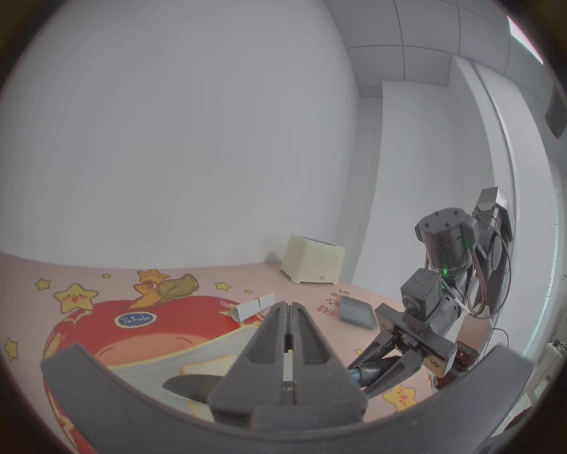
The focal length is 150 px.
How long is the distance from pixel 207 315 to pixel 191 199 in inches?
10.76

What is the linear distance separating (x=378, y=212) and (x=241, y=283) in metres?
1.245

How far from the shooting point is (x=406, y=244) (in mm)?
1057

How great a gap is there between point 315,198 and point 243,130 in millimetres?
606

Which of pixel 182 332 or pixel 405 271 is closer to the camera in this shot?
pixel 182 332

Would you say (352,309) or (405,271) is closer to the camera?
(352,309)

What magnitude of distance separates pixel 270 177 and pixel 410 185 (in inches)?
49.55

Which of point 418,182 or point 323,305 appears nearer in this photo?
point 323,305

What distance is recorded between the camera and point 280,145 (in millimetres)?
580

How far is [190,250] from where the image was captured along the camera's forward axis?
374mm

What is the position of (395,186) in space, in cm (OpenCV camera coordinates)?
(96.7, -34.2, 113.5)

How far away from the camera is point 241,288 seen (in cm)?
37.2

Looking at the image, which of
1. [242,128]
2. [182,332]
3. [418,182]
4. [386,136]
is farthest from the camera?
[386,136]

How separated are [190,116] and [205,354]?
469 millimetres

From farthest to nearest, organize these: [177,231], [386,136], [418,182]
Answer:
[386,136] > [418,182] > [177,231]

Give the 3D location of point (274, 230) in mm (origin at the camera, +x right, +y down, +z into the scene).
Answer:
(-41, 19, 670)

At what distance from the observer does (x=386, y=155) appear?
1186 millimetres

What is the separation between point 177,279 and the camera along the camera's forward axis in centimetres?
30.1

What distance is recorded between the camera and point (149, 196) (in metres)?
0.264

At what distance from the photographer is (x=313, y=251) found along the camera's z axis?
0.523 m

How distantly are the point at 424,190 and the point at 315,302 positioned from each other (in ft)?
4.489

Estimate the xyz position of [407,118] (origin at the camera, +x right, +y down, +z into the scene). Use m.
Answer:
(1.239, -1.086, 1.085)

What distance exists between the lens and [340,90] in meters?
0.973
